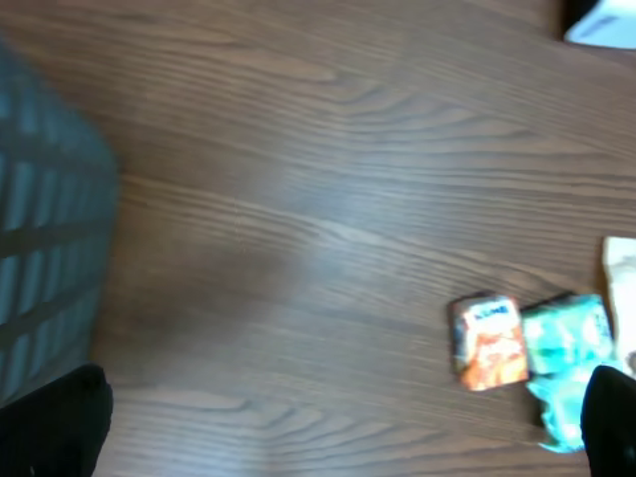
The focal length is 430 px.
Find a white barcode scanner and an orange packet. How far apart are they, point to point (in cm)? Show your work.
White barcode scanner: at (612, 24), depth ≈ 35.7 cm
Orange packet: at (492, 366), depth ≈ 36.0 cm
Gap in the image plane ≈ 30.4 cm
Depth gap = 36.0 − 35.7 = 0.3 cm
Distance = √(gap in the image plane² + depth gap²) = √(30.4² + 0.3²) = 30.4 cm
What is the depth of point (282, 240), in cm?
35.7
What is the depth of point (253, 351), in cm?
35.9
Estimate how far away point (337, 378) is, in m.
0.371
